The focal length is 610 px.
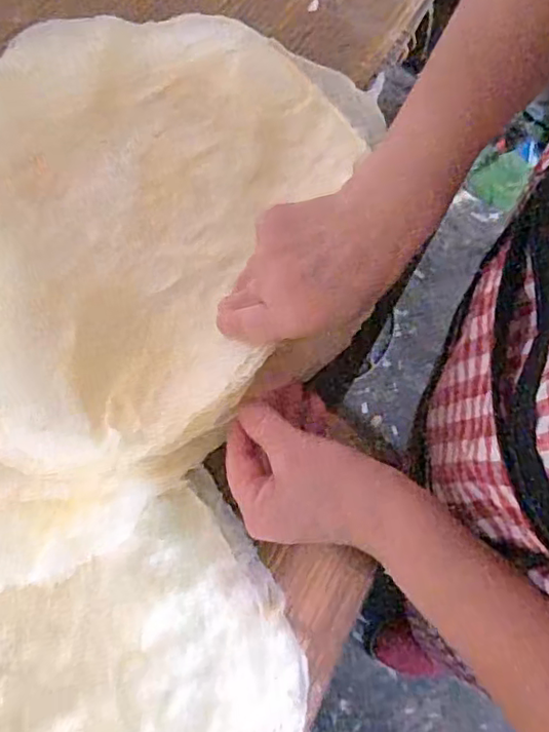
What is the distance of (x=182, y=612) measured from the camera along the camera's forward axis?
14.56 inches

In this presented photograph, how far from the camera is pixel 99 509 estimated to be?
378 millimetres

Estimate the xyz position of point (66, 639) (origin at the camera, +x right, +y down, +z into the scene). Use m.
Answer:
(-0.118, 0.155, 0.372)

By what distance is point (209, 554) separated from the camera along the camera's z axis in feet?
1.239

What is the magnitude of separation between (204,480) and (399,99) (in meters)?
0.366

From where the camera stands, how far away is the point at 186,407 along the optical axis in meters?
0.363

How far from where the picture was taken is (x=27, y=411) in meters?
0.384

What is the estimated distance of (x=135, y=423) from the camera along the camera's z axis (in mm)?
371

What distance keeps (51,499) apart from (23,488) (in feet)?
0.061

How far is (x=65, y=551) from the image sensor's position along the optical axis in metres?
0.366

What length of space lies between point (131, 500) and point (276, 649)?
0.411 feet

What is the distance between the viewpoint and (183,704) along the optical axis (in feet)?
1.173

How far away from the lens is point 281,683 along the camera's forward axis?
0.380 m

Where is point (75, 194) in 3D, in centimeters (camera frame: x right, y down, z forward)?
(-14.6, -13.0, 46.3)

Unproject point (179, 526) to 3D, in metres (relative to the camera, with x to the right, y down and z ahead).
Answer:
(-0.056, 0.096, 0.385)
